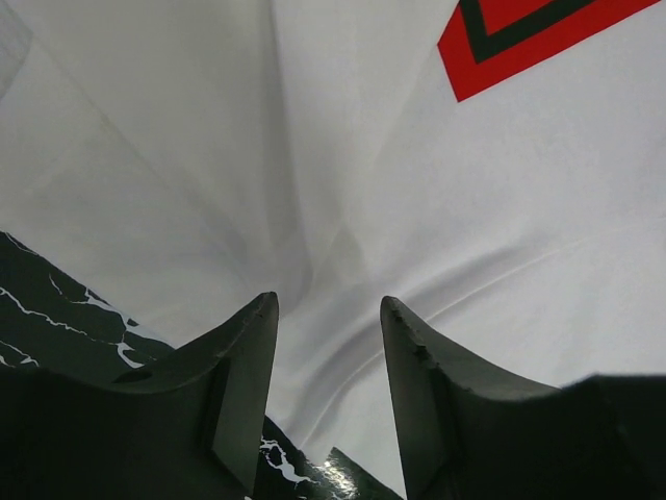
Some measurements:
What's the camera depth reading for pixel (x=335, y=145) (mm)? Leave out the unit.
149
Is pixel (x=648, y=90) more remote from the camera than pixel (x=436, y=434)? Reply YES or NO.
YES
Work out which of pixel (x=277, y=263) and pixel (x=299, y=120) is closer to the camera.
pixel (x=299, y=120)
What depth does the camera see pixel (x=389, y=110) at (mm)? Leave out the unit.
144
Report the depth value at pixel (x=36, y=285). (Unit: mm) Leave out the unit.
162
